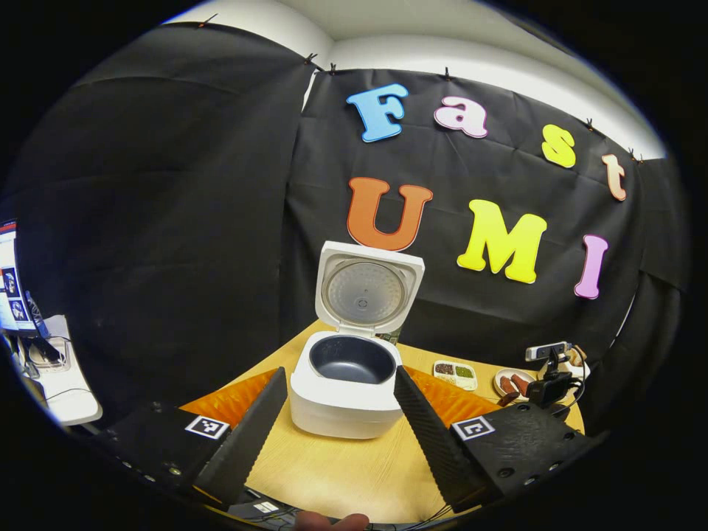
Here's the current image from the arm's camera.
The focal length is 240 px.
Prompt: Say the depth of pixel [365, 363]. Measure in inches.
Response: 21.3 in.

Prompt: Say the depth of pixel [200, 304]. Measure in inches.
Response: 24.8 in.

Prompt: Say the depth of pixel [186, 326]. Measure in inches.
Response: 23.3 in.

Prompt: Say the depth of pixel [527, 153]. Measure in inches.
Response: 23.8 in.

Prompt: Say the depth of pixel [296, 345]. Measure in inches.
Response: 25.4 in.

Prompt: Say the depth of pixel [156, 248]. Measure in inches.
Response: 18.8 in.

